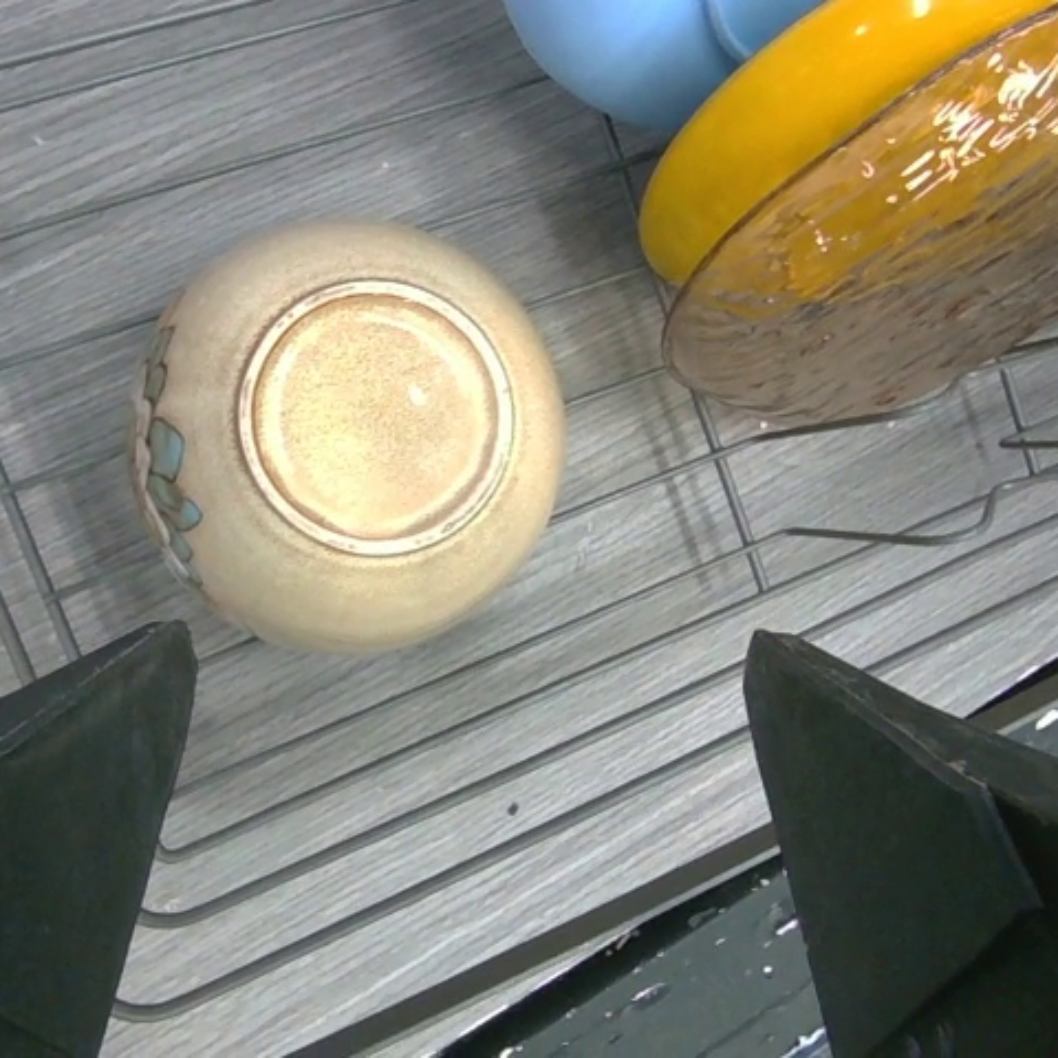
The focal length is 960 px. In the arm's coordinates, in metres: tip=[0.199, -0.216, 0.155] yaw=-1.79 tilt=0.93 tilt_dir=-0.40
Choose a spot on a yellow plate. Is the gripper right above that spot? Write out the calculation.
Yellow plate: at (869, 45)
Spot straight below the gripper: (395, 622)
Offset right in the picture ≈ 0.087 m
Offset up in the picture ≈ 0.119 m
Picture right, in the arm's axes = (cos(yaw), sin(yaw)) = (cos(-1.79), sin(-1.79)) = (-0.217, -0.976)
Picture up, in the arm's axes = (-sin(yaw), cos(yaw)) = (0.976, -0.217)
Move = offset right × picture right + offset up × picture up = 0.087 × (-0.217, -0.976) + 0.119 × (0.976, -0.217) = (0.097, -0.111) m
New position = tip + move = (0.199, -0.216) + (0.097, -0.111) = (0.296, -0.327) m
Distance to move = √(0.097² + (-0.111)²) = 0.147 m
Lined up (within 0.02 m)? 0.147 ≥ 0.02, so no
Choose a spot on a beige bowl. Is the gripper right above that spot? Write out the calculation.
Beige bowl: at (349, 435)
Spot straight below the gripper: (395, 622)
Offset right in the picture ≈ -0.012 m
Offset up in the picture ≈ 0.040 m
Picture right, in the arm's axes = (cos(yaw), sin(yaw)) = (cos(-1.79), sin(-1.79)) = (-0.217, -0.976)
Picture up, in the arm's axes = (-sin(yaw), cos(yaw)) = (0.976, -0.217)
Move = offset right × picture right + offset up × picture up = -0.012 × (-0.217, -0.976) + 0.040 × (0.976, -0.217) = (0.042, 0.003) m
New position = tip + move = (0.199, -0.216) + (0.042, 0.003) = (0.241, -0.213) m
Distance to move = √(0.042² + 0.003²) = 0.042 m
Lined up (within 0.02 m)? 0.042 ≥ 0.02, so no
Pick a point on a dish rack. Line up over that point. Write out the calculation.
Dish rack: at (12, 276)
Spot straight below the gripper: (395, 622)
Offset right in the picture ≈ -0.096 m
Offset up in the picture ≈ 0.092 m
Picture right, in the arm's axes = (cos(yaw), sin(yaw)) = (cos(-1.79), sin(-1.79)) = (-0.217, -0.976)
Picture up, in the arm's axes = (-sin(yaw), cos(yaw)) = (0.976, -0.217)
Move = offset right × picture right + offset up × picture up = -0.096 × (-0.217, -0.976) + 0.092 × (0.976, -0.217) = (0.111, 0.074) m
New position = tip + move = (0.199, -0.216) + (0.111, 0.074) = (0.310, -0.142) m
Distance to move = √(0.111² + 0.074²) = 0.133 m
Lined up to begin with (within 0.02 m)? 0.133 ≥ 0.02, so no
